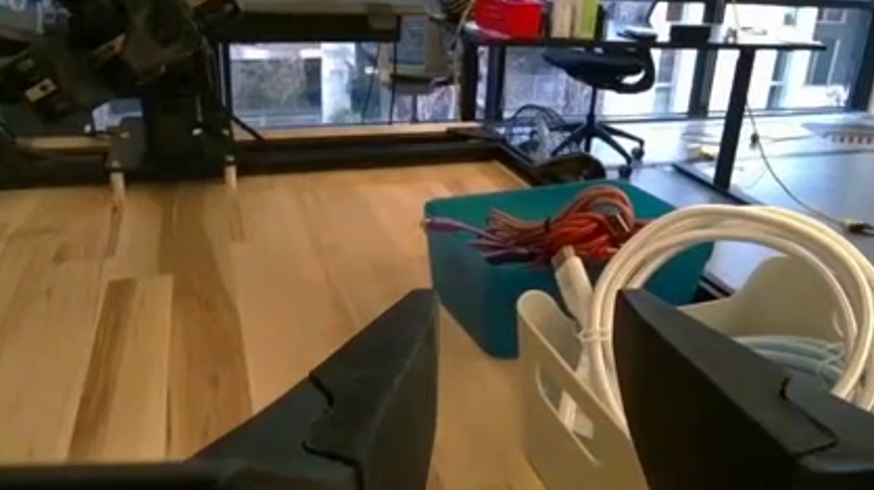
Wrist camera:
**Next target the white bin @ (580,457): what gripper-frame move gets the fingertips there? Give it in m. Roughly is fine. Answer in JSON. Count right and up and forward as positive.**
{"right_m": 0.03, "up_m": -0.14, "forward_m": 0.13}

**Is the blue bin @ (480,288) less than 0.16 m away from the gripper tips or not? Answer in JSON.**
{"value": false}

